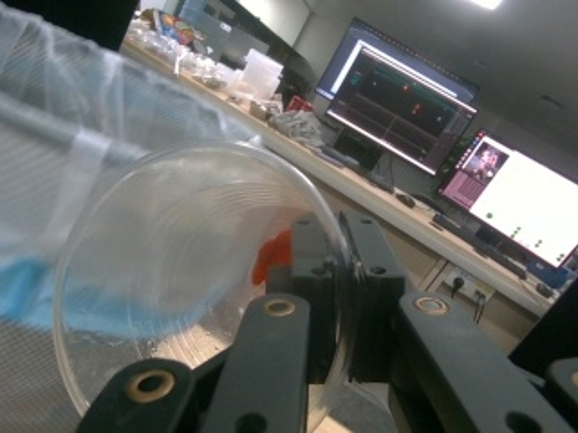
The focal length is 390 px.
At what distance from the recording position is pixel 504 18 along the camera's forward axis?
3.121m

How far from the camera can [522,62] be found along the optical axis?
11.399ft

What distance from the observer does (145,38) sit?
63.58 inches

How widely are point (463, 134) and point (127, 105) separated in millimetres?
1608

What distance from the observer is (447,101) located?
65.12 inches

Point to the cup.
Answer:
(174, 271)

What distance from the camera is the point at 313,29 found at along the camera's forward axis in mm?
4039

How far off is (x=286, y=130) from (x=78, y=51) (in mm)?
1265

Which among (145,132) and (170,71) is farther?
(170,71)

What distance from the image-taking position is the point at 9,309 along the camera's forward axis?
0.498 ft

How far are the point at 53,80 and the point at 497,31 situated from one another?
12.649 feet

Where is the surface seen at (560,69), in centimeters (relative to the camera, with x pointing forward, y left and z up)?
(336.3, -237.0, 128.4)

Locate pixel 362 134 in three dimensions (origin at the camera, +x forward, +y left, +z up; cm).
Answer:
(178.7, -33.4, 37.5)

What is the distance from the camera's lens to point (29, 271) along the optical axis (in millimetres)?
159

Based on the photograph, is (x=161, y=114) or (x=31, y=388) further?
(x=161, y=114)

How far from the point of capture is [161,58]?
5.328 ft

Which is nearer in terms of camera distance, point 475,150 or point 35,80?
point 35,80

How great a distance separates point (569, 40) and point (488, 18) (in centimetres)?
63.3
